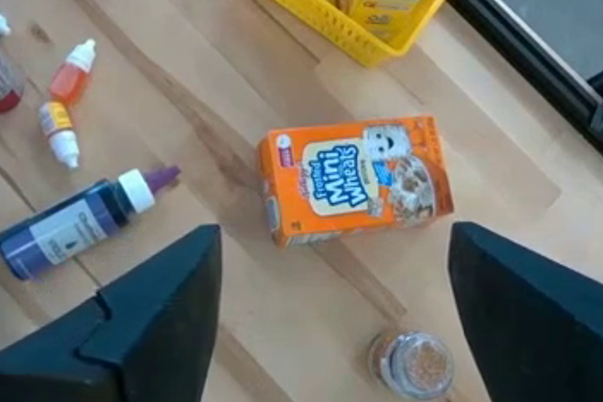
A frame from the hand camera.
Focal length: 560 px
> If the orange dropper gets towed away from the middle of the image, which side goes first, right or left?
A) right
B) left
B) left
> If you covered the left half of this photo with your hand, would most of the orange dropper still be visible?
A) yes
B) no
B) no
